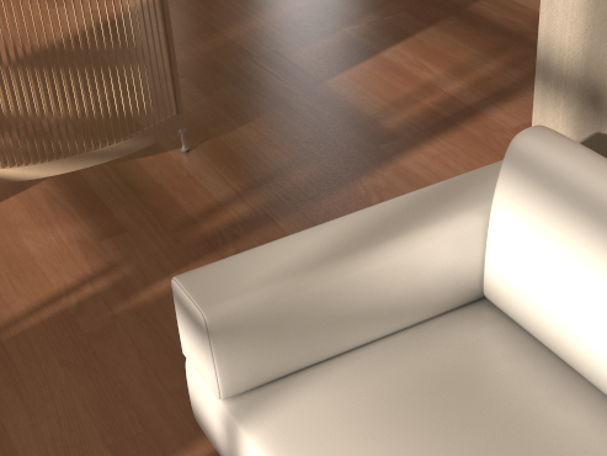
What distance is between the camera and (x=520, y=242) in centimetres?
215

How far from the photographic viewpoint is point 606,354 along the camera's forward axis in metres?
1.99

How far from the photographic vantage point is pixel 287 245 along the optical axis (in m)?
2.18

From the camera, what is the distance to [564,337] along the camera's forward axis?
6.82ft

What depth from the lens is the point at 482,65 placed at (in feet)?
13.7

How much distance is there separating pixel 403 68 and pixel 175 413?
2.00m

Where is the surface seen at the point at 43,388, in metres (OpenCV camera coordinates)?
(-0.67, 0.41, 2.75)

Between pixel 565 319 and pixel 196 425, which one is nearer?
pixel 565 319

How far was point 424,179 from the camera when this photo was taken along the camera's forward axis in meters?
3.51

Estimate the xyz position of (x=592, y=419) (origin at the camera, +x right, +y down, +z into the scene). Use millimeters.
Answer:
(514, 342, 1971)

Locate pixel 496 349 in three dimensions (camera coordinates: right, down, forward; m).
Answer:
(0.38, 0.24, 2.16)

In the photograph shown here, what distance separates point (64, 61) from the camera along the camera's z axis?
4.51m

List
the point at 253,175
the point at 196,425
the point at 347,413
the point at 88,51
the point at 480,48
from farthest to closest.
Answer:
the point at 88,51 > the point at 480,48 > the point at 253,175 > the point at 196,425 > the point at 347,413

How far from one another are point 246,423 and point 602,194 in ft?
2.51

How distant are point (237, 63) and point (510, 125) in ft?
3.81

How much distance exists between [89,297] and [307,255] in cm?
113

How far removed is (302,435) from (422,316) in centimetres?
41

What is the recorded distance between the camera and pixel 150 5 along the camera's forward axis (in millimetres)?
4957

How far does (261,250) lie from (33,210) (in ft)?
5.12

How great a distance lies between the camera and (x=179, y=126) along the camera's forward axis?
3.69 metres

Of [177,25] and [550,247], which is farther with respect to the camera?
[177,25]

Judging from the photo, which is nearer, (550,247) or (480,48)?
(550,247)

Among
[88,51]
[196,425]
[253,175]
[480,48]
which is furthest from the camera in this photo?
[88,51]
